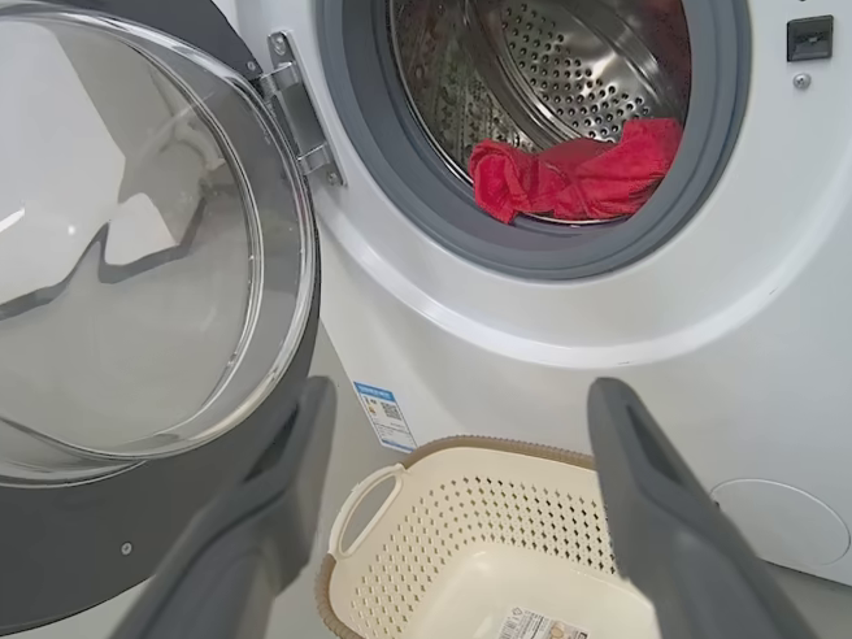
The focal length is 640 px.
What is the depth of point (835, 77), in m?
0.316
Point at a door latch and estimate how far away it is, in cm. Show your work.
Pixel: (288, 100)
Opposite edges: (267, 44), (316, 171)
Apparent size = √((316 - 267)² + (171 - 44)²) = 136 px
Actual size ≈ 10.8 cm
Distance from the camera = focal length × actual size / apparent size = 640 × 10.8 / 136 = 50.8 cm
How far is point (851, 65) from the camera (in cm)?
30.8
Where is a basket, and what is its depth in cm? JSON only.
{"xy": [473, 594], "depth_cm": 60.2}
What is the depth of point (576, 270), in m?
0.486
